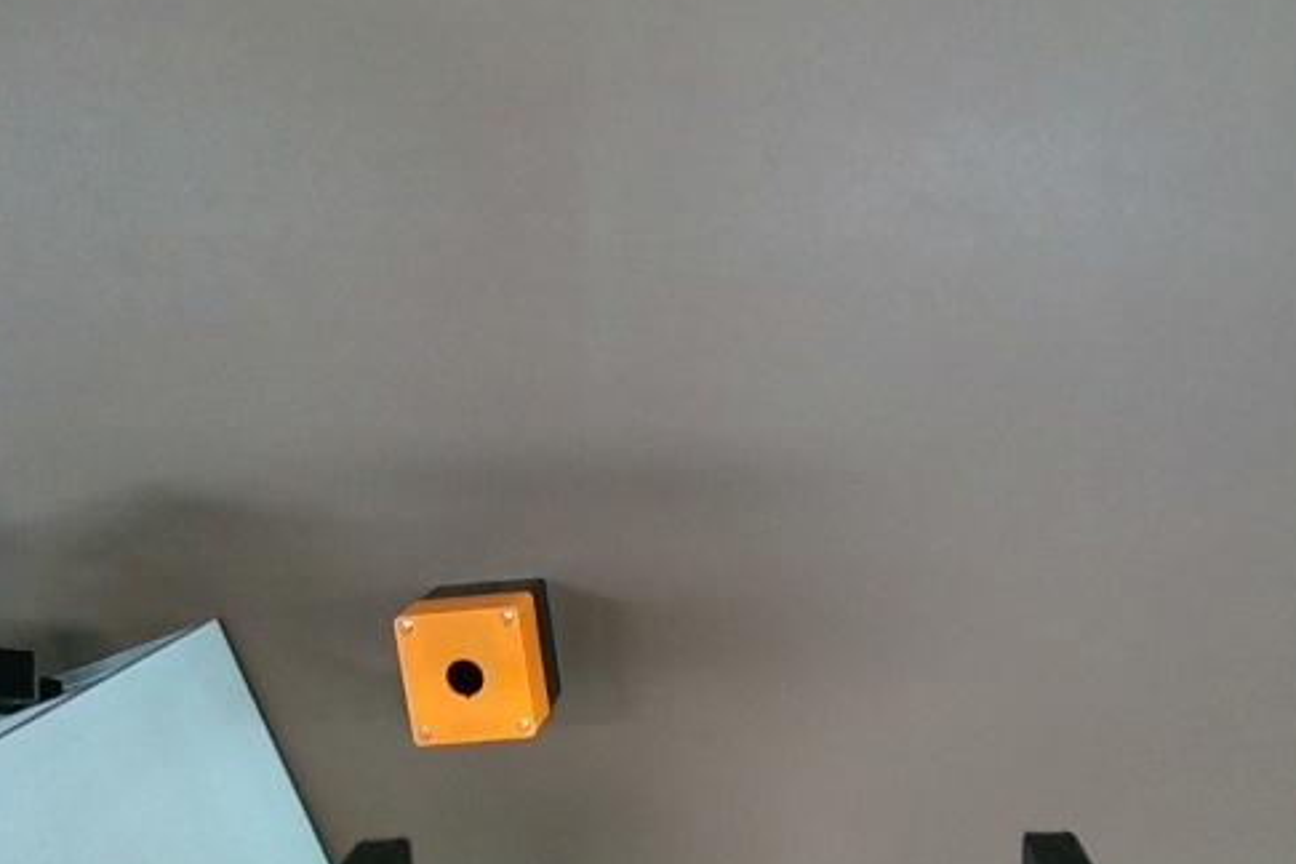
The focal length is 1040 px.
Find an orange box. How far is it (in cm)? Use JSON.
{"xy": [476, 644], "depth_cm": 58.1}
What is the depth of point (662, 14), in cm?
57.3
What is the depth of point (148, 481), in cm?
63.3
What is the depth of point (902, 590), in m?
0.630
